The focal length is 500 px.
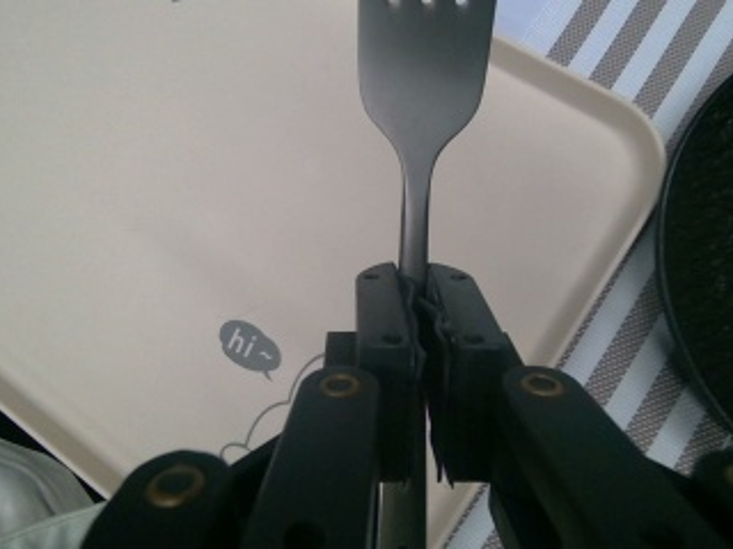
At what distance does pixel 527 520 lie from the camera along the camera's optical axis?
64 millimetres

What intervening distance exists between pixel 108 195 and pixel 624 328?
251mm

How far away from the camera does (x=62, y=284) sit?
0.801 ft

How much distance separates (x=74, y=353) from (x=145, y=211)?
0.249ft

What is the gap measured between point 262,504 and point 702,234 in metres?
0.21

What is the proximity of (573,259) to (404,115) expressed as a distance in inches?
5.55

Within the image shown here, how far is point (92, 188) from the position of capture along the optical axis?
251 mm

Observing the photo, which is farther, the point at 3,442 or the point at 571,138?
the point at 3,442

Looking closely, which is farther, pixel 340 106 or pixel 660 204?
pixel 340 106

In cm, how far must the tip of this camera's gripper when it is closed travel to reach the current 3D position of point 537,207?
13.5

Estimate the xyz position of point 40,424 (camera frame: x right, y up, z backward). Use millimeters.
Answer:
(-150, -69, -228)

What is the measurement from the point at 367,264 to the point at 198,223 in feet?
0.28

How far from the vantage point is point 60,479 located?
0.986 feet

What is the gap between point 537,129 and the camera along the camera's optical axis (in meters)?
0.23

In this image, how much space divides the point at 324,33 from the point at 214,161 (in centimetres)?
8.5

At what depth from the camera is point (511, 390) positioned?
0.224 feet

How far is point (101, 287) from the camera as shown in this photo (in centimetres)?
24.2

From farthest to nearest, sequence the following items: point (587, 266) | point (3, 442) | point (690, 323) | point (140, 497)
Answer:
point (3, 442)
point (587, 266)
point (690, 323)
point (140, 497)

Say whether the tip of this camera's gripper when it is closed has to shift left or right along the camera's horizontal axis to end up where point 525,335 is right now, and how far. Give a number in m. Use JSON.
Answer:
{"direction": "right", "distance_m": 0.060}

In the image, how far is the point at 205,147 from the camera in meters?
0.25

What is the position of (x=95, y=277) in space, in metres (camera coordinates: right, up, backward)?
(-0.133, -0.002, -0.243)

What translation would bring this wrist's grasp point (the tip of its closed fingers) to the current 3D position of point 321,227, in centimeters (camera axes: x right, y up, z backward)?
(-3.0, 2.8, -12.1)

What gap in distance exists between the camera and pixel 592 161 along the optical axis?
0.22 m

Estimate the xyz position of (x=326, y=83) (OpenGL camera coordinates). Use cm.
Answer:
(-2.0, 9.4, -24.5)

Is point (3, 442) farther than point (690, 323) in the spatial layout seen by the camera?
Yes

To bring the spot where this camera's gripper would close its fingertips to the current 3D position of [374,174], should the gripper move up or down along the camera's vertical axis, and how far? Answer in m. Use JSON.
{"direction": "up", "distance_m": 0.053}

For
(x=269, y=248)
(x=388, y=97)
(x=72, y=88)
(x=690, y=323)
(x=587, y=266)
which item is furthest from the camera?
(x=72, y=88)
